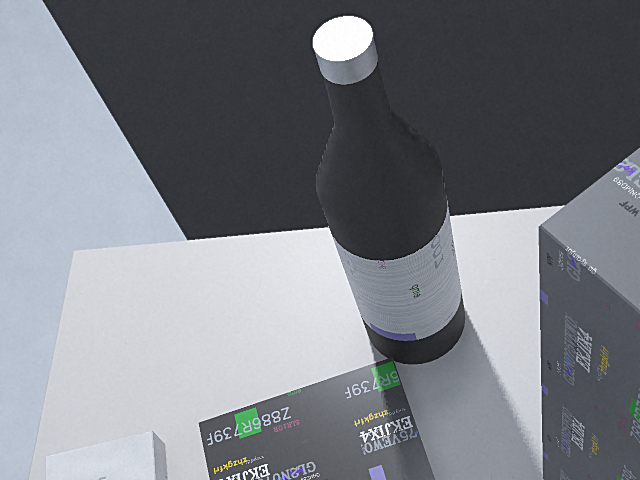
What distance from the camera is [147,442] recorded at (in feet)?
2.185

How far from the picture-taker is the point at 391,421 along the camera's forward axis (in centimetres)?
65.6

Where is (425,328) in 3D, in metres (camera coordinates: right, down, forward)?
(0.073, 0.061, 0.642)

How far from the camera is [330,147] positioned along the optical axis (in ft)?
1.720

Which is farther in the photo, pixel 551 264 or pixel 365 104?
pixel 365 104

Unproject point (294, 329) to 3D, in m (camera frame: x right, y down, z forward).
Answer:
(-0.020, 0.070, 0.723)

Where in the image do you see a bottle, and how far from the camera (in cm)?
(386, 205), 52.5 cm

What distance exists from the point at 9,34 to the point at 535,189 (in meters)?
1.676

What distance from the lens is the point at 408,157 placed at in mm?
518

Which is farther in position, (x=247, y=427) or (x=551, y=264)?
(x=247, y=427)

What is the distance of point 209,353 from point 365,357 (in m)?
0.124

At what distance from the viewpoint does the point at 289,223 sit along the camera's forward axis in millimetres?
1110

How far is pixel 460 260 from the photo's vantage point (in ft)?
2.381

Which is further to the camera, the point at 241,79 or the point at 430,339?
the point at 241,79

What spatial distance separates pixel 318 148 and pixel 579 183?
294mm

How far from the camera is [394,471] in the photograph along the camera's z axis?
25.07 inches

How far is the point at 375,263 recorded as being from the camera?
568mm

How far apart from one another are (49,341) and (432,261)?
1.350m
